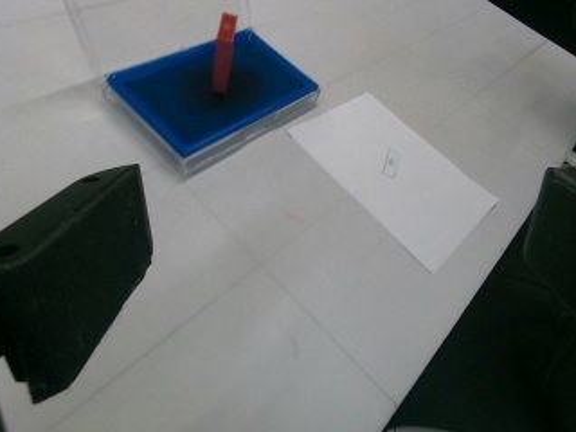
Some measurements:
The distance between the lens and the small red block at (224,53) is 25 cm.
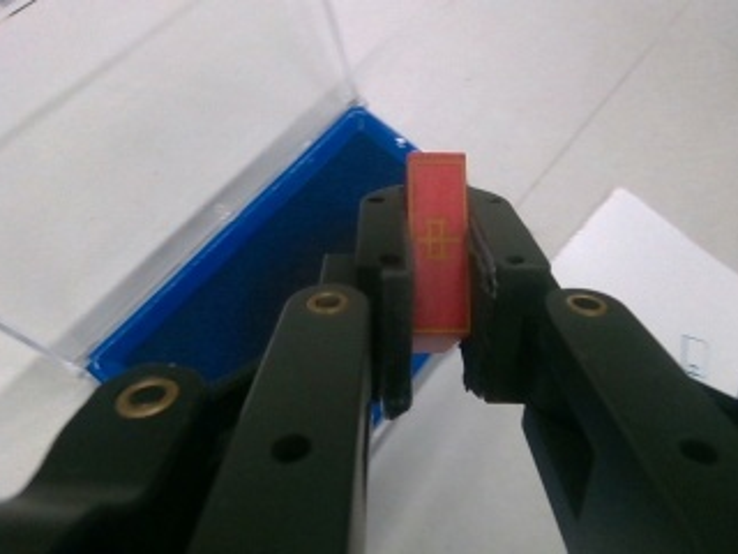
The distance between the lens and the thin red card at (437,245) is 10 cm.
